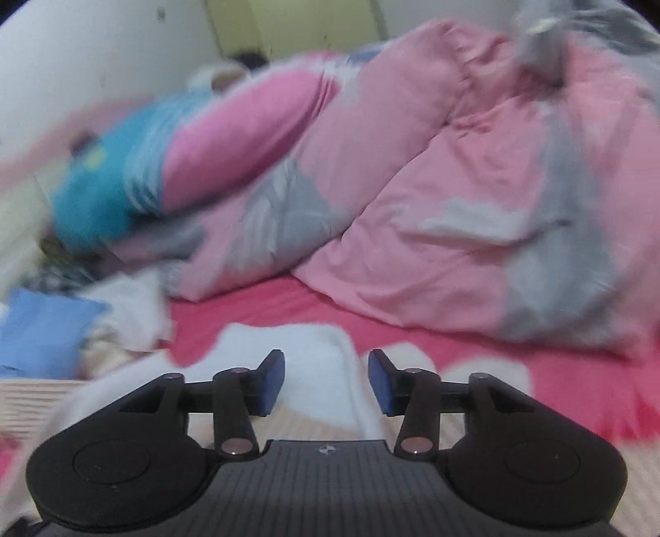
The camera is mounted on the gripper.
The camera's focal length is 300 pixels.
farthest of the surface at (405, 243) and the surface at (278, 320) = the surface at (278, 320)
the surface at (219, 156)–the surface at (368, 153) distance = 23 cm
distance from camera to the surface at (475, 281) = 29 cm
